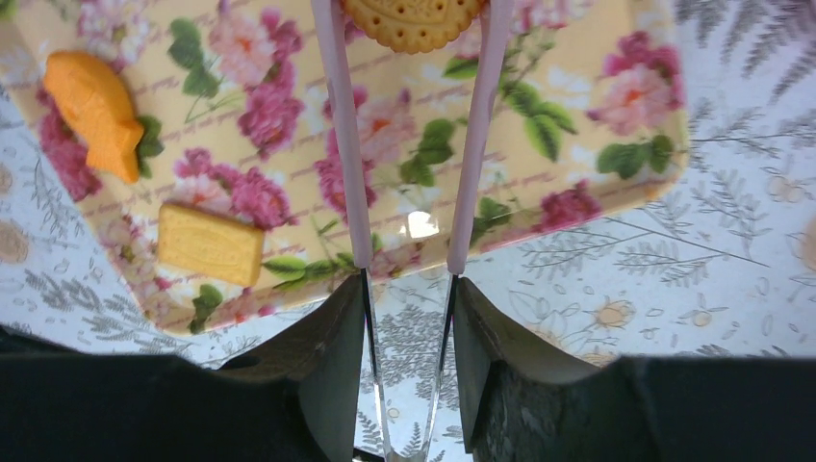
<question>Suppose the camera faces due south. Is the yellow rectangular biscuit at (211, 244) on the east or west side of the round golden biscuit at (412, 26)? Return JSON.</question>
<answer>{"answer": "east"}</answer>
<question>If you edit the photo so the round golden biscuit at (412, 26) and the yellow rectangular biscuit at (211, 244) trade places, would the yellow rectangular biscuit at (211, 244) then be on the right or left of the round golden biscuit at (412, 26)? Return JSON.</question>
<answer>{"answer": "right"}</answer>
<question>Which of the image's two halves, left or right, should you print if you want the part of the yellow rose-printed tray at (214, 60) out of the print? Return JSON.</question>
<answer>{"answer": "right"}</answer>
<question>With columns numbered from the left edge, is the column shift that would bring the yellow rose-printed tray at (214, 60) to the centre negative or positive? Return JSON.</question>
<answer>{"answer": "positive"}</answer>
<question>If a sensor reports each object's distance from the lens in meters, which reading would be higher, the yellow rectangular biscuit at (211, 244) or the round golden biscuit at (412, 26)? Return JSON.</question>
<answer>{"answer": "the yellow rectangular biscuit"}</answer>
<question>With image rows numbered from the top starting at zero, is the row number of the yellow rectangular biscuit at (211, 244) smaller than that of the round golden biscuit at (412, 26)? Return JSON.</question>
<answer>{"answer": "no"}</answer>
